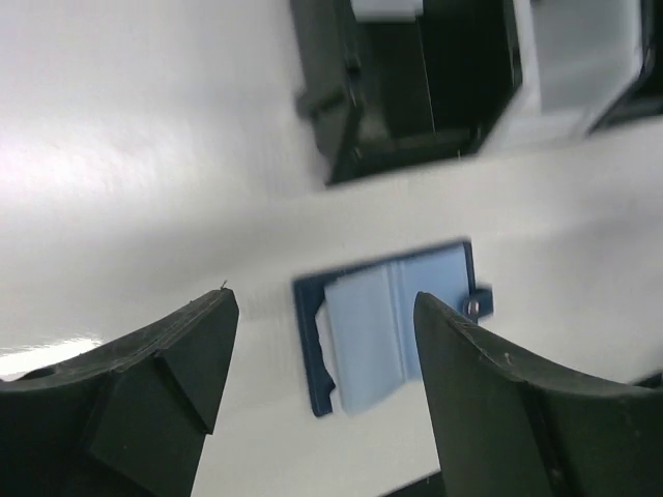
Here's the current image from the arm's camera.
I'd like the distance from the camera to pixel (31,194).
about 21.2 centimeters

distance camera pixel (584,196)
about 39.0 centimeters

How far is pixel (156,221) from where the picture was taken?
about 23.8 centimeters

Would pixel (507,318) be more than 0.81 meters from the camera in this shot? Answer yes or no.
no

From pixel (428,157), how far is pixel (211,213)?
about 14.8 centimeters

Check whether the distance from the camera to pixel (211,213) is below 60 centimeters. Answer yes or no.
yes

